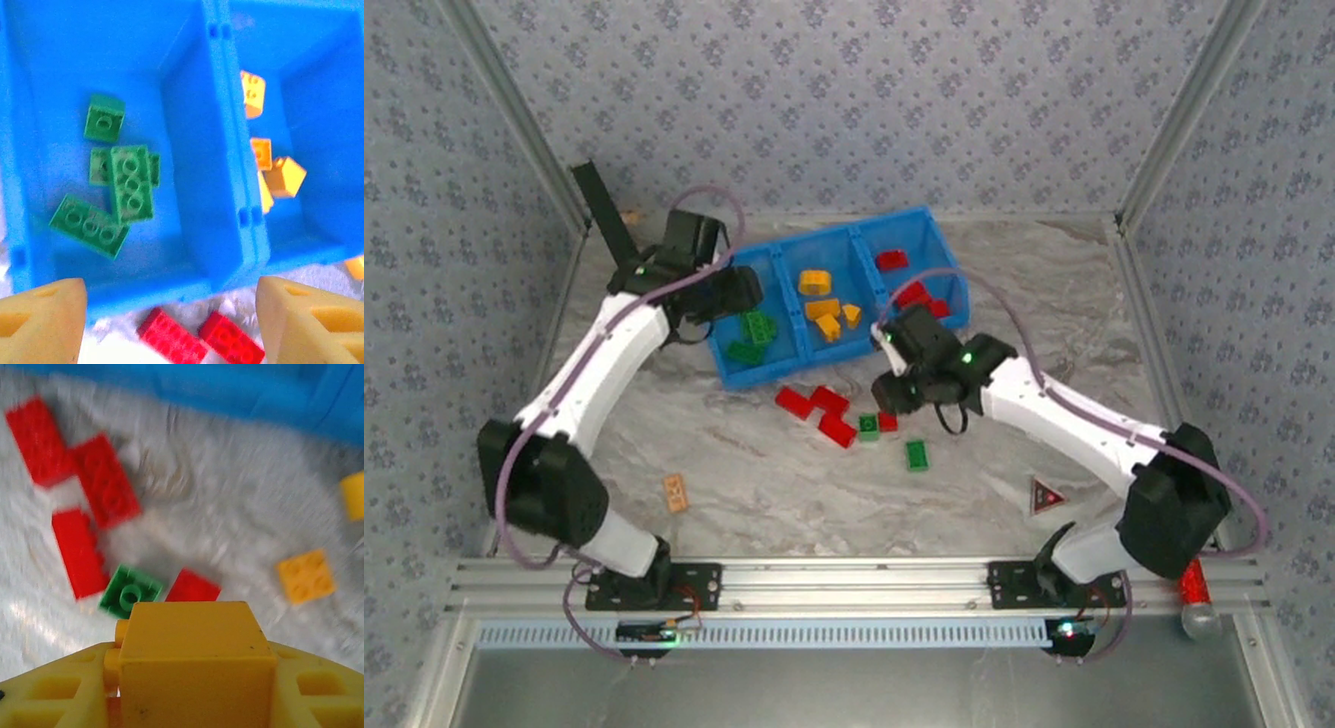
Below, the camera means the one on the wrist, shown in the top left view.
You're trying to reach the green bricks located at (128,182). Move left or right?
Left!

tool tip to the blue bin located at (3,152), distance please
About 0.129m from the blue bin located at (3,152).

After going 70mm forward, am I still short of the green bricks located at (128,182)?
Yep

